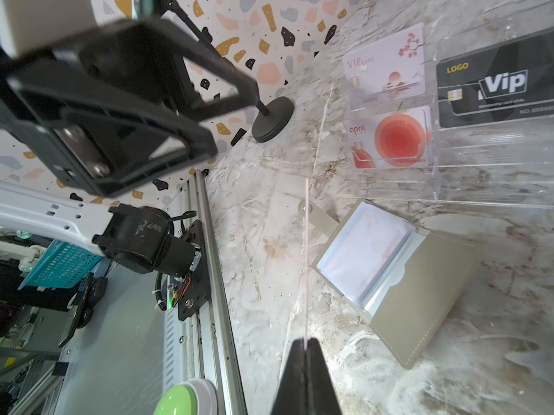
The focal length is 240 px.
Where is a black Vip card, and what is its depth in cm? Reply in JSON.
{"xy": [520, 78], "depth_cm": 18.4}
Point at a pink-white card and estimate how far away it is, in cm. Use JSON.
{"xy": [383, 66], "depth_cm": 25.2}
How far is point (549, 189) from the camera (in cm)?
20.4
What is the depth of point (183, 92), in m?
0.181
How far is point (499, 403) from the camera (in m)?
0.166
